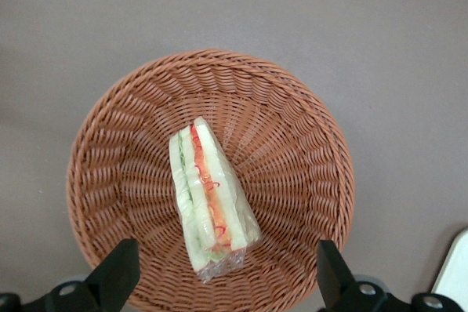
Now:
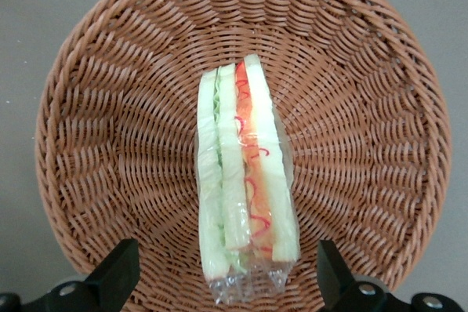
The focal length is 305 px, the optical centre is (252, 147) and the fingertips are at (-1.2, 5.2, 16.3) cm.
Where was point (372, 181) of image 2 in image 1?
[311, 178]
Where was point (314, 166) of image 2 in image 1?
[265, 180]
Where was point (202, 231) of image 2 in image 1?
[187, 243]
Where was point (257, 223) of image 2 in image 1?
[218, 230]
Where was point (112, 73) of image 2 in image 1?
[114, 136]
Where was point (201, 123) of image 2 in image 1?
[175, 174]
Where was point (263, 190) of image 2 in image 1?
[218, 209]
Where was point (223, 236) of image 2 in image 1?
[199, 243]
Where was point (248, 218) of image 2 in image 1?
[212, 229]
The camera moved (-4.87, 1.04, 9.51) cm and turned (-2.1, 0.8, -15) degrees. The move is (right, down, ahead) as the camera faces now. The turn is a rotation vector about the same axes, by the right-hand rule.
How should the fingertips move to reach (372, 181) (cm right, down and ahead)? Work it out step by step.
In image 1: (311, 178)
Lens distortion: small
With the camera's turn undone = (311, 178) rotated by (2.1, -0.8, 15) degrees = (298, 180)
Disparity in x = 298 − 372 = -74 px
Pixels from centre = 298 − 252 = 46 px
Depth = (focal length × move right − pixels from centre × move ahead) / disparity = (305 × (-4.87) − 46 × 9.51) / (-74) = (-1485.35 − 437.46) / (-74) = -1922.81 / (-74) = 26.0 cm
Right of the camera = (x − centre x) × depth / focal length = (372 − 252) × 26.0 / 305 = 10.2 cm
Down from the camera = (y − centre y) × depth / focal length = (181 − 147) × 26.0 / 305 = 2.9 cm
From the fingertips = (right, down, depth) − fingertips = (10.2, 2.9, 26.0) − (-1.2, 5.2, 16.3) = (11.4, -2.3, 9.7) cm
Between the fingers? no
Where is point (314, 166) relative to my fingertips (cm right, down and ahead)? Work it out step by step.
In image 1: (265, 180)
Lens distortion: small
With the camera's turn undone = (265, 180) rotated by (2.1, -0.8, 15) degrees = (253, 171)
Disparity in x = 253 − 314 = -61 px
Pixels from centre = 253 − 252 = 1 px
Depth = (focal length × move right − pixels from centre × move ahead) / disparity = (305 × (-4.87) − 1 × 9.51) / (-61) = (-1485.35 − 9.51) / (-61) = -1494.86 / (-61) = 24.5 cm
Right of the camera = (x − centre x) × depth / focal length = (314 − 252) × 24.5 / 305 = 5.0 cm
Down from the camera = (y − centre y) × depth / focal length = (166 − 147) × 24.5 / 305 = 1.5 cm
From the fingertips = (right, down, depth) − fingertips = (5.0, 1.5, 24.5) − (-1.2, 5.2, 16.3) = (6.2, -3.7, 8.2) cm
Between the fingers? no
